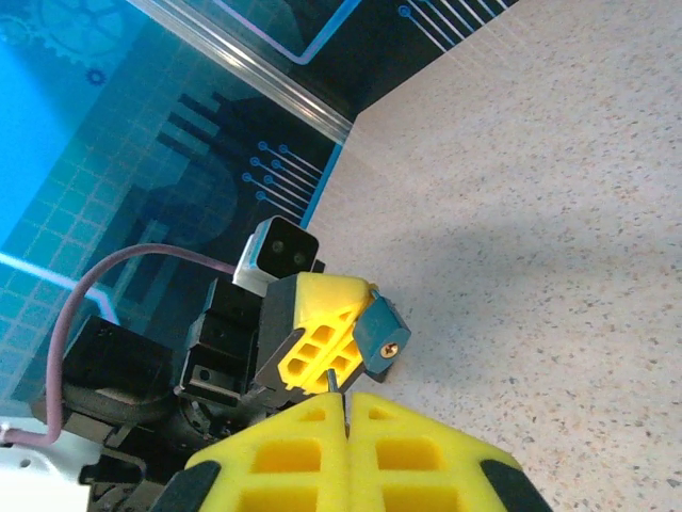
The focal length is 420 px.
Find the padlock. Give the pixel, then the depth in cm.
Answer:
(377, 334), 17.8 cm

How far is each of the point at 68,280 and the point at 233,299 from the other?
0.560m

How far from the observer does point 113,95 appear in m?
0.706

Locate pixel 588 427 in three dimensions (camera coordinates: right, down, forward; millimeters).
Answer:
(130, 88, 218)

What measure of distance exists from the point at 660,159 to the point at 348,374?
230 mm

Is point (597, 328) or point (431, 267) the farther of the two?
point (431, 267)

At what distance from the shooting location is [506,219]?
34.3 cm

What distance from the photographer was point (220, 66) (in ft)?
2.609

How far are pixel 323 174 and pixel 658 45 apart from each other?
2.107ft

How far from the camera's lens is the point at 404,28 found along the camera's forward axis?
1.990 feet

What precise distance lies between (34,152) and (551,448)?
78.3 centimetres

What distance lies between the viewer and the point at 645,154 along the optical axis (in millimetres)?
264

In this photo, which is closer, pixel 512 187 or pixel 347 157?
pixel 512 187

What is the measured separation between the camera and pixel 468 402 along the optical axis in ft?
0.950

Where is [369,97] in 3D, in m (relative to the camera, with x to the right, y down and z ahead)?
(0.050, -0.306, 0.784)

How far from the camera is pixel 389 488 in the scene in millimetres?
58

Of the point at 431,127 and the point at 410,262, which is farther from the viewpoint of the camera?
the point at 431,127

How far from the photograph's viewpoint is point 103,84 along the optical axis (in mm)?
700
